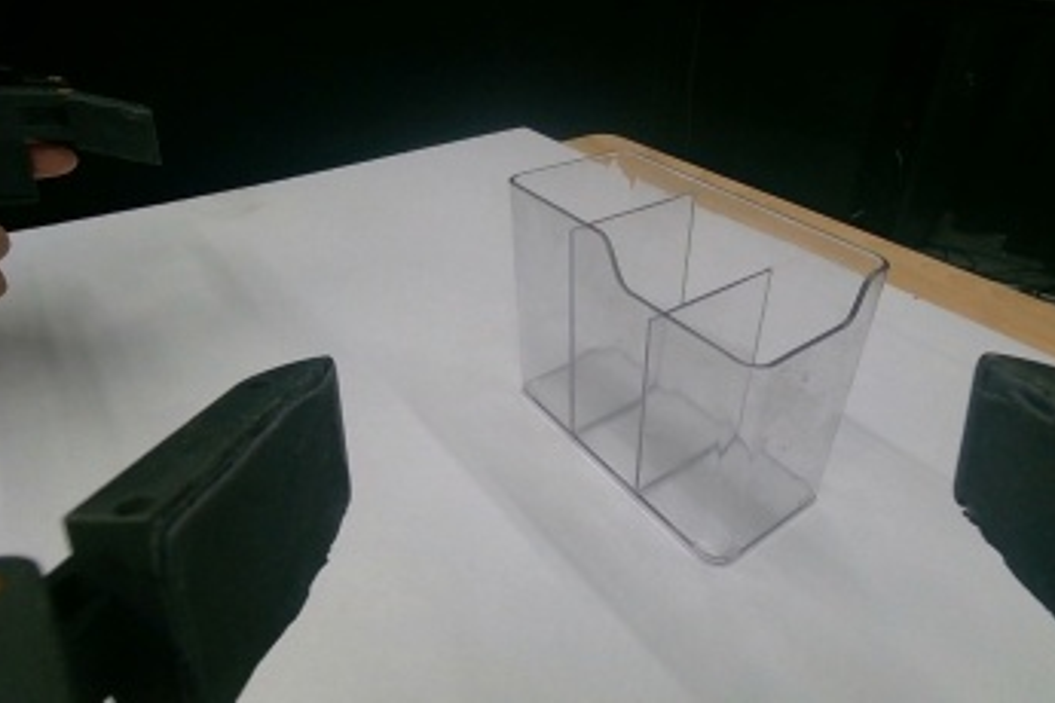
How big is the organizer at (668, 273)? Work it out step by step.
Actual size ≈ 13.4 cm
Edge pixels: (517, 290), (836, 425)
Size in the image = √((836 − 517)² + (425 − 290)²) = 346 px
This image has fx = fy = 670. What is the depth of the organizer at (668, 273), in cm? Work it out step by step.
Distance from the camera = focal length × actual size / size in the image = 670 × 13.4 / 346 = 25.9 cm
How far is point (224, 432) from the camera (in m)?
0.068
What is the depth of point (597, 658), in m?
0.204
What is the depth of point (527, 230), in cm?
25.6
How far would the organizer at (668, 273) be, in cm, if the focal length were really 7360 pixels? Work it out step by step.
Distance from the camera = focal length × actual size / size in the image = 7360 × 13.4 / 346 = 285.0 cm
